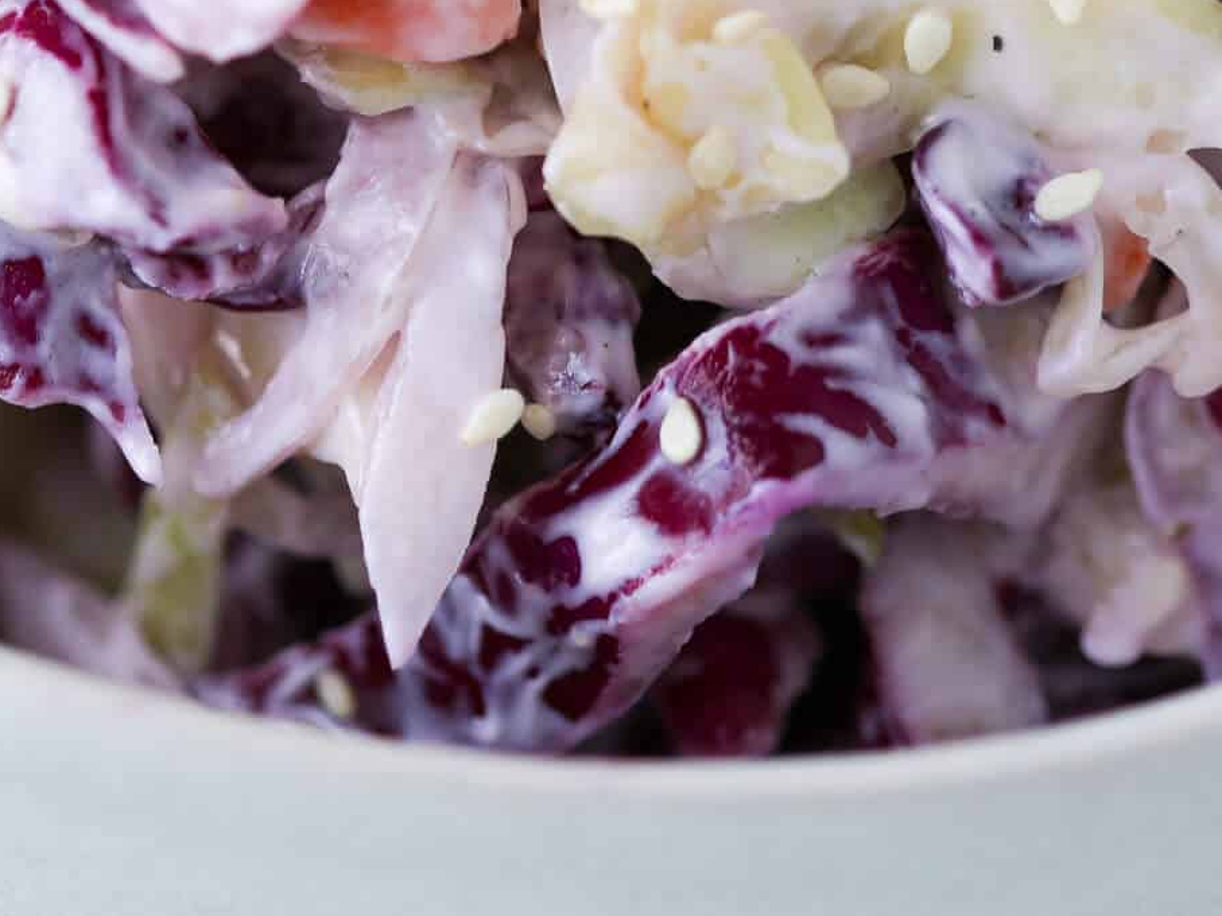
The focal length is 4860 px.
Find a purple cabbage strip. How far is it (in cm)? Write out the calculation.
Location: (666, 519)
Edge pixels: (329, 729), (969, 321)
Size in pixels = sqrt((969 - 329)^2 + (729 - 321)^2) = 759 px
Actual size ≈ 3.6 cm
Depth = focal length * actual size / size in pixels = 4860 * 3.6 / 759 = 23.1 cm
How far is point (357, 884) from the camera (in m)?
0.219
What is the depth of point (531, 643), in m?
0.236
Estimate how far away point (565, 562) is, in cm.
23.4
